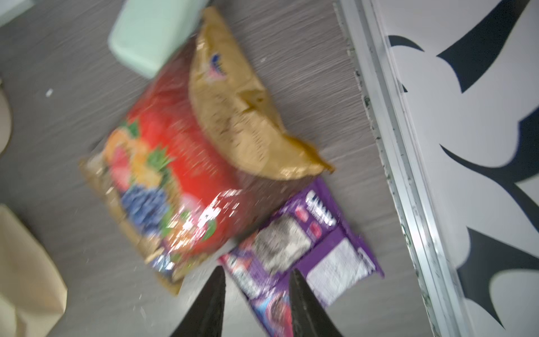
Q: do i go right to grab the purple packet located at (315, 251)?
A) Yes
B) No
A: A
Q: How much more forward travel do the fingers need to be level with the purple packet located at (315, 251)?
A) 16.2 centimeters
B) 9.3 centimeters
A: B
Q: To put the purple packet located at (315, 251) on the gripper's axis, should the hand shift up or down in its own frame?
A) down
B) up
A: A
